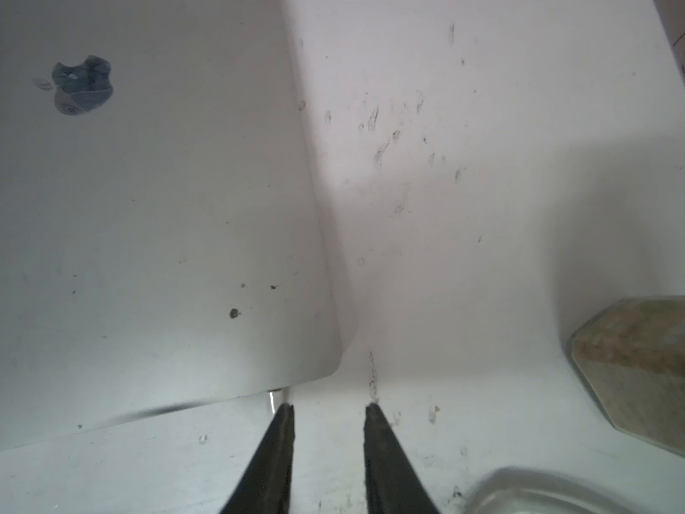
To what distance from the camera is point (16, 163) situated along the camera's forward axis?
0.427 ft

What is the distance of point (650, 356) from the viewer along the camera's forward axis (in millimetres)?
126

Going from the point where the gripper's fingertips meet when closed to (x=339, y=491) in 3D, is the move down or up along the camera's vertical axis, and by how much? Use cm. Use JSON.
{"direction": "down", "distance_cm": 5.3}

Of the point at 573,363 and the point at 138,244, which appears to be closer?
the point at 138,244

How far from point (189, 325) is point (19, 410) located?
78 millimetres

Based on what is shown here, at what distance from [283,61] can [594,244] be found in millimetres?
197

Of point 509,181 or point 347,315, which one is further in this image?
point 509,181

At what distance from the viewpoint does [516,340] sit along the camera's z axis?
0.514 feet

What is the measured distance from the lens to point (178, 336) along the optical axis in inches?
5.03

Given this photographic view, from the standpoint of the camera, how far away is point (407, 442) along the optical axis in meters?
0.143

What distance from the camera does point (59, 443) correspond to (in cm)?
12.5

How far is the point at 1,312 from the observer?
120mm

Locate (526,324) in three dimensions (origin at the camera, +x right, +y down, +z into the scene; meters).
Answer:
(0.096, 0.033, 0.159)

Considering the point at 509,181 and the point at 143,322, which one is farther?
the point at 509,181

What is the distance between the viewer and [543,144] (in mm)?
178

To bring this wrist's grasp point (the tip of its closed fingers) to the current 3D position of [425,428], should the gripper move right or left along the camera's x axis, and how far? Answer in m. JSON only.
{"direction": "right", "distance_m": 0.046}

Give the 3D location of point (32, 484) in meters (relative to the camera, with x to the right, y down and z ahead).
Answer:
(-0.140, 0.095, 0.121)

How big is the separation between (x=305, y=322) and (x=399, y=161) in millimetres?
98

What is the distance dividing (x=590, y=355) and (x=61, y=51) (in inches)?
11.91

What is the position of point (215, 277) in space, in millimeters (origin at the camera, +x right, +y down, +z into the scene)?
(-61, 9, 133)

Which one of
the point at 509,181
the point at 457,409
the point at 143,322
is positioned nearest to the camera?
the point at 143,322

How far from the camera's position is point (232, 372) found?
0.129 metres

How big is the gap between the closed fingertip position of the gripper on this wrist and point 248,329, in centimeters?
5.6

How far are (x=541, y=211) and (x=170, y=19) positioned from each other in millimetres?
229

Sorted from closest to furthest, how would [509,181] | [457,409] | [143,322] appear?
1. [143,322]
2. [457,409]
3. [509,181]

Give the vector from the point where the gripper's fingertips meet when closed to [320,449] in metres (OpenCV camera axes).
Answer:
(-0.006, 0.036, 0.043)

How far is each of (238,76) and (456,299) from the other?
160 millimetres
